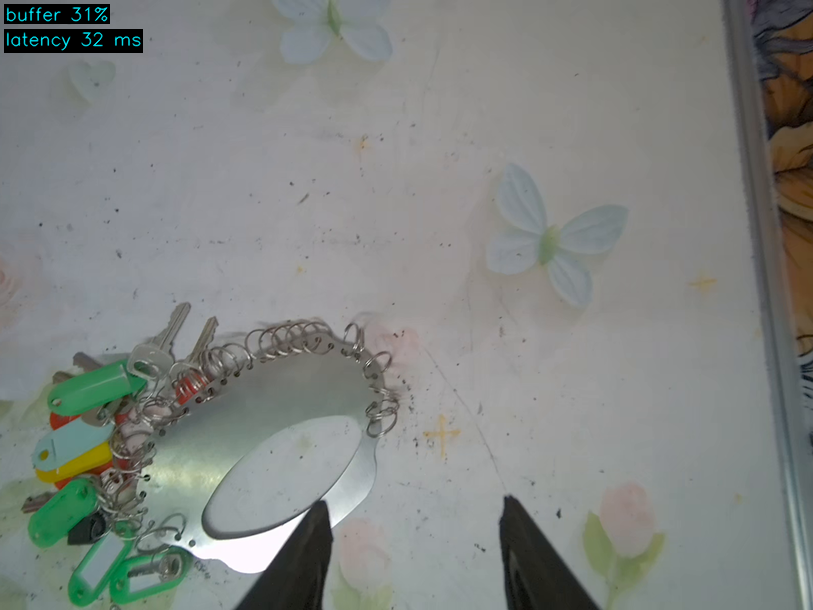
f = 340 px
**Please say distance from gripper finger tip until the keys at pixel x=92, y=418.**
It measures 24.7 cm.

